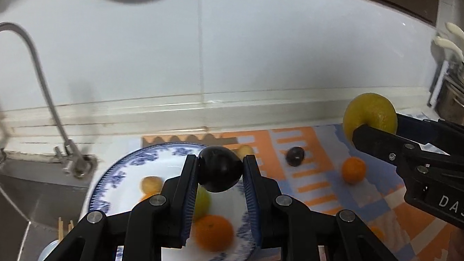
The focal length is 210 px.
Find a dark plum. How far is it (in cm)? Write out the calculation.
Location: (219, 169)
Endpoints: (220, 192), (221, 146)
Apparent size = √((221 - 220)² + (192 - 146)²) = 46 px
Physical size ≈ 2.6 cm
Distance from the camera = focal length · physical size / apparent size = 210 · 2.6 / 46 = 11.9 cm
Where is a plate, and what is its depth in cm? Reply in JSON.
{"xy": [109, 179], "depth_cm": 24.9}
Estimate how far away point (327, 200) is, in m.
0.236
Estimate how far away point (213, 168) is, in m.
0.111
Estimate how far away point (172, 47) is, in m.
0.302
